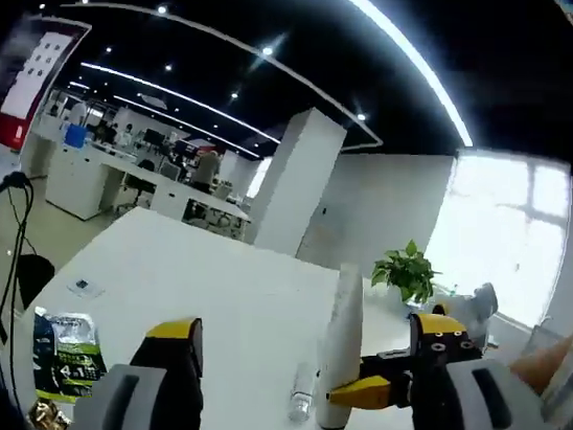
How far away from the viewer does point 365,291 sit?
120.0cm

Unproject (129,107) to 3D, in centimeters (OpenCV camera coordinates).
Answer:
(-465.9, -312.0, 465.2)

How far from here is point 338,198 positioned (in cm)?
385.4

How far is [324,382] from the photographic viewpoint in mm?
141

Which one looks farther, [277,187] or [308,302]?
[277,187]

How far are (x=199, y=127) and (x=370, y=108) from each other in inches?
187.72

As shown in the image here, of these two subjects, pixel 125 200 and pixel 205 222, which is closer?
pixel 125 200

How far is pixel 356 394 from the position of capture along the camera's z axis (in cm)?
11.9

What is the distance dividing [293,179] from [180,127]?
4601mm

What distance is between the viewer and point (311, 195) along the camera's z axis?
312.3cm

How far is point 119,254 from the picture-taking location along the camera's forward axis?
446 millimetres

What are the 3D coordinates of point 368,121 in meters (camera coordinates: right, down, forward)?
(1.226, -1.427, 2.984)

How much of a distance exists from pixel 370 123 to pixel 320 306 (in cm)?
307.6

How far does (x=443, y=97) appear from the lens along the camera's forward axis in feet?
4.789

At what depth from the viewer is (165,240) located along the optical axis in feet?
2.346

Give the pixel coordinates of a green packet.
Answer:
(63,353)

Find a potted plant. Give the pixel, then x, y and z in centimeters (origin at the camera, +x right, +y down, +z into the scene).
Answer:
(408, 272), at (62.3, 29.7, 98.6)

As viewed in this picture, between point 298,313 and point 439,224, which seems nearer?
point 298,313

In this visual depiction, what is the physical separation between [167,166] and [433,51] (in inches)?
171.70

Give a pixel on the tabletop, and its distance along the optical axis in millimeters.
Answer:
(188, 277), 537 millimeters
